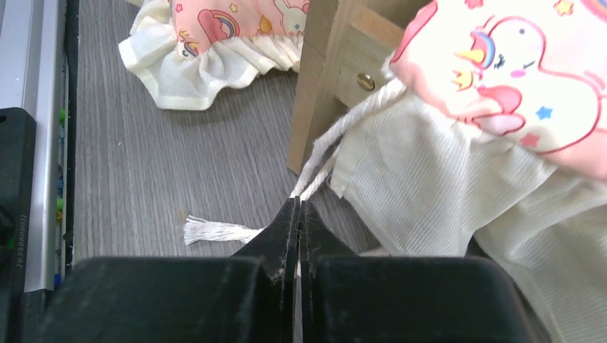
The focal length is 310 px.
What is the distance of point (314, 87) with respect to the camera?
5.72 inches

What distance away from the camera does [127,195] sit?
0.206 m

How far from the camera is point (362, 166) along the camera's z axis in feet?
0.486

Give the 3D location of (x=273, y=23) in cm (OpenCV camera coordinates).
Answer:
(-2.6, -12.0, 24.6)

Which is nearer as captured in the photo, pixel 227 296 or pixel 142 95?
pixel 227 296

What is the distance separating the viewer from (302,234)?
0.099 m

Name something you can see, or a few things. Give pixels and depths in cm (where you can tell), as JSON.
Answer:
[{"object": "white cord", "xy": [349, 120]}, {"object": "cream cloth", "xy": [429, 186], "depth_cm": 11.7}]

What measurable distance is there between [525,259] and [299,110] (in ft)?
0.438

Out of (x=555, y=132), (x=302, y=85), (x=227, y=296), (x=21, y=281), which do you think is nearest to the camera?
(x=227, y=296)

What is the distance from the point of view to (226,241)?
0.653 feet

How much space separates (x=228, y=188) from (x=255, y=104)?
7.8 centimetres

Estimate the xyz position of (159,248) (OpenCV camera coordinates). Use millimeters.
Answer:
(-91, 47, 192)

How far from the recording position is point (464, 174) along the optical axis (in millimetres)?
105

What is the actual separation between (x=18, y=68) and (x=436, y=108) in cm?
31.0

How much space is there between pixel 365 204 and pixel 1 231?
20.3 cm

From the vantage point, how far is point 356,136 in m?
0.139

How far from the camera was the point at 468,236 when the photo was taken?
0.148 metres
